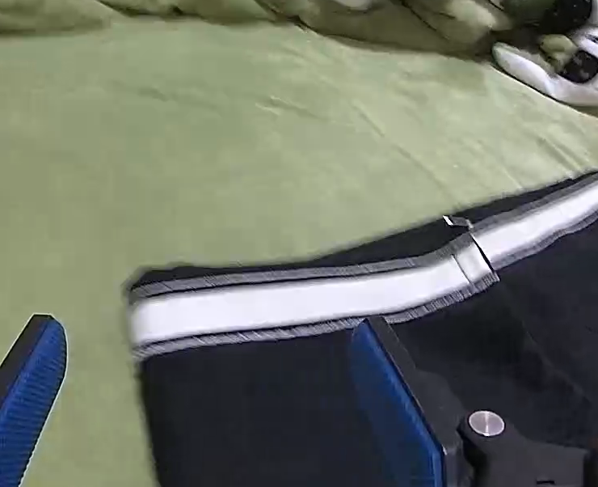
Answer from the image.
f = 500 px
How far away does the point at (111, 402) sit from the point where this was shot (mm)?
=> 280 millimetres.
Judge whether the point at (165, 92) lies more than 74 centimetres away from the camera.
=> No.
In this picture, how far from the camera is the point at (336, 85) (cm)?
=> 64 centimetres.
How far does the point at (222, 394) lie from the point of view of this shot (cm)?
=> 28 centimetres.
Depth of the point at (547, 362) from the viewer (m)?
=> 0.35 metres.
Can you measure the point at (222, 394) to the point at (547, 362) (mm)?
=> 251 millimetres.
